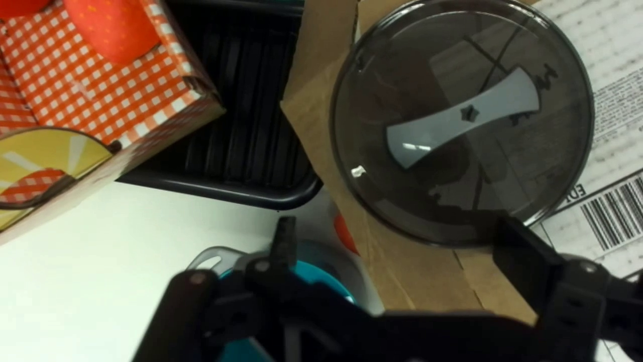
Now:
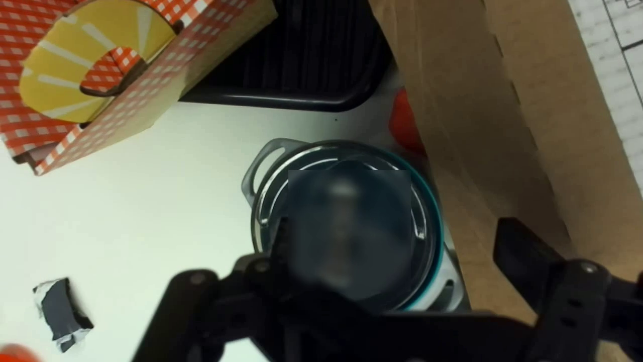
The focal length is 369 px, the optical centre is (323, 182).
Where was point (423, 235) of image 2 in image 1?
hidden
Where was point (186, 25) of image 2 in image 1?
[124, 146]
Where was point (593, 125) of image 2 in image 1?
[505, 285]
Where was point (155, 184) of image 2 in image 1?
[76, 263]
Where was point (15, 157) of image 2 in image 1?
out of view
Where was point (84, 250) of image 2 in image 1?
out of view
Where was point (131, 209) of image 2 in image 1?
[43, 288]
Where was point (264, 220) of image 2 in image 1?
hidden
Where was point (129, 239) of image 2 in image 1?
[37, 320]
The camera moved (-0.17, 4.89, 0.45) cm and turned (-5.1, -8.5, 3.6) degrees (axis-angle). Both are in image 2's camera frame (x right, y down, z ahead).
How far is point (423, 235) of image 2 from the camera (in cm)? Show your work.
Match in image 1: hidden, so can't triangulate
Estimated depth ≈ 21.1 cm
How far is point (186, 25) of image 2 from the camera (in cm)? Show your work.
Match in image 1: (124, 146)
Lens distortion: small
Corrected for the turn = (124, 146) rotated by (5.1, 8.5, -3.6) degrees = (185, 126)
Disparity in y = 126 - 25 = 101 px
Pixels from centre = 126 - 182 = -56 px
Depth = (focal length * move down - pixels from centre * move ahead) / disparity = (369 * 4.89 - (-56) * 0.45) / 101 = (1804.41 - (-25.2)) / 101 = 1829.61 / 101 = 18.1 cm
